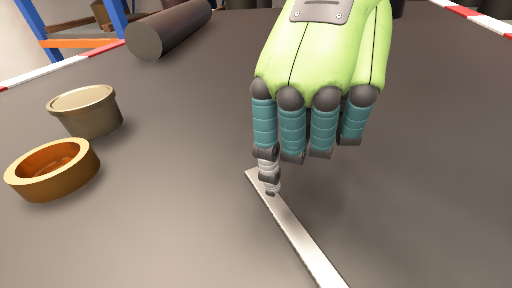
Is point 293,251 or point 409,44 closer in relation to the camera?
point 293,251

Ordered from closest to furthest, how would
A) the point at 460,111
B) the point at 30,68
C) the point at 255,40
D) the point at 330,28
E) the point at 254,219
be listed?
the point at 330,28 → the point at 254,219 → the point at 460,111 → the point at 255,40 → the point at 30,68

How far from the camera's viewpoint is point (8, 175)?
0.239 meters

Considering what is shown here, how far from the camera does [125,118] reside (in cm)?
37.8

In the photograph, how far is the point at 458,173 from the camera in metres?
0.231

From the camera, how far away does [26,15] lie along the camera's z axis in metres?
2.198

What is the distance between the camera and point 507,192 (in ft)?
0.685

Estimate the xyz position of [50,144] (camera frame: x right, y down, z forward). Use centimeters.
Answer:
(-25.2, 0.1, 28.1)

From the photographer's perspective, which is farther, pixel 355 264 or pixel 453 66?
pixel 453 66

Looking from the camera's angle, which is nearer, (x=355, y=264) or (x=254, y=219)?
(x=355, y=264)

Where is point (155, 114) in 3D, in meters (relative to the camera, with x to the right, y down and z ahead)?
(-0.167, -0.049, 0.381)

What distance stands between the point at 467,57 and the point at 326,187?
494mm

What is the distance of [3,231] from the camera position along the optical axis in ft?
0.713

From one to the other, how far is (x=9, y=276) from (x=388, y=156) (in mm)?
366

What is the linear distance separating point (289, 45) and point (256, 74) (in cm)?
2.6

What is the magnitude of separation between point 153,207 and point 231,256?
0.097 meters

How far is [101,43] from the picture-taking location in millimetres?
2133

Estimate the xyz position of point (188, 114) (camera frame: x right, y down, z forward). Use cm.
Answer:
(-11.0, -4.8, 37.2)

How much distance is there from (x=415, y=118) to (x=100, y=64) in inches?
29.82

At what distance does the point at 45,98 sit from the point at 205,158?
0.436m

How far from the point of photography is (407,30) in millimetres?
678

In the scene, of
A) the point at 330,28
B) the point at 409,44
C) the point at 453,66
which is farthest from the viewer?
the point at 409,44

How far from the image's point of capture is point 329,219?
20.1 cm
